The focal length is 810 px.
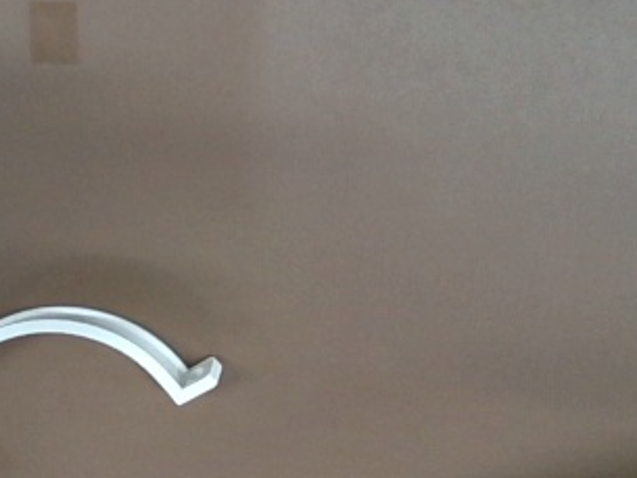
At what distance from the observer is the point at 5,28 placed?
0.385 m

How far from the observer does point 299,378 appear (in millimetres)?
446

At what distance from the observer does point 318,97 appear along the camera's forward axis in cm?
41.1

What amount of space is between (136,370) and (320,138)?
159 mm

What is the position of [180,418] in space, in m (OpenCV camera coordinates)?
(-0.078, 0.101, 0.445)

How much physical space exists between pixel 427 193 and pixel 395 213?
1.9cm

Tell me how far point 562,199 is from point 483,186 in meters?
0.041

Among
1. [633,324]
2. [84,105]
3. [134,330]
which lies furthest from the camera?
[633,324]

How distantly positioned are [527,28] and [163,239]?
20.5cm

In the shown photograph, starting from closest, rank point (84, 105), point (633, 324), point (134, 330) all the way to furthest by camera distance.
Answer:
point (84, 105) < point (134, 330) < point (633, 324)

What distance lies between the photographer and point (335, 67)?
409mm

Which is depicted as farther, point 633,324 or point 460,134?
point 633,324

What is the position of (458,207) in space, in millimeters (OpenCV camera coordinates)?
(70, -15, 433)

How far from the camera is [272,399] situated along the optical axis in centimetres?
44.7

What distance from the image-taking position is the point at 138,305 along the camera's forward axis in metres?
0.426

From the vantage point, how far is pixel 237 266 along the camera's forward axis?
0.427m

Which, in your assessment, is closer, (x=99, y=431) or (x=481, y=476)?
(x=99, y=431)

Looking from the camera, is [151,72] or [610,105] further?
[610,105]

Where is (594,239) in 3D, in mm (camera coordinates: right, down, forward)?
(140, 1, 445)

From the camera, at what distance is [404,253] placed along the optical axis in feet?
1.428

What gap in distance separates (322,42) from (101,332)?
183 mm

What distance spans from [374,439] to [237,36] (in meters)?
0.231

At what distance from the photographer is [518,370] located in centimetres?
45.8
